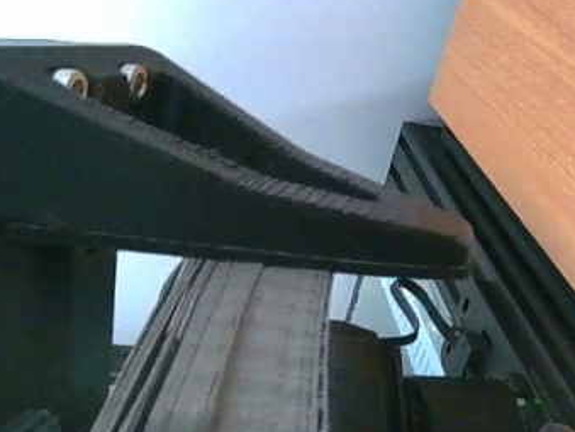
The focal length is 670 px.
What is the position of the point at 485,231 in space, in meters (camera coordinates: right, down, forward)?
(0.126, 0.010, 0.421)

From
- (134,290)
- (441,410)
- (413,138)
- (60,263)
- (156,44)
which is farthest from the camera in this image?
(134,290)

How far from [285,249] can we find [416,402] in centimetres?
25.5

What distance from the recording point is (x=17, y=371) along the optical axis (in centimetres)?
11.8

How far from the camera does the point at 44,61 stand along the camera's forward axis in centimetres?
9.6

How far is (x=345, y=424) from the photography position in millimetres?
291

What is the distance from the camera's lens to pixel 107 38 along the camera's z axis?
510 mm

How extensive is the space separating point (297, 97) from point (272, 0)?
0.269 ft

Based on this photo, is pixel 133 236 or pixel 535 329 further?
pixel 535 329

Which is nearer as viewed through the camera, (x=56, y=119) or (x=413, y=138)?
(x=56, y=119)

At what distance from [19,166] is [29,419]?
0.106ft

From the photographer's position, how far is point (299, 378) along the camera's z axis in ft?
0.210

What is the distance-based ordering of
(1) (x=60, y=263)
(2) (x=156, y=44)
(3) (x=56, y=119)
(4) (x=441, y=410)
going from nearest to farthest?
(3) (x=56, y=119)
(1) (x=60, y=263)
(4) (x=441, y=410)
(2) (x=156, y=44)

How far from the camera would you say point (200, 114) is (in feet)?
0.409

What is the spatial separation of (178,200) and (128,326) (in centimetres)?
59.4

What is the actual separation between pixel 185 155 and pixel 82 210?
0.015 metres

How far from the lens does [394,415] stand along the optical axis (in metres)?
0.304

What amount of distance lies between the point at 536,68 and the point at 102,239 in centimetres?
33.3

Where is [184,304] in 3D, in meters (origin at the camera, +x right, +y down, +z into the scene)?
(-0.013, 0.011, 0.081)

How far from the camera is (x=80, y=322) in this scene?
0.136 meters

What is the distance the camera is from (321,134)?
572 mm

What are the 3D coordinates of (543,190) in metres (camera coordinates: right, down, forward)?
(0.134, -0.013, 0.347)

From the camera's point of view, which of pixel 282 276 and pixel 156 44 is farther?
pixel 156 44
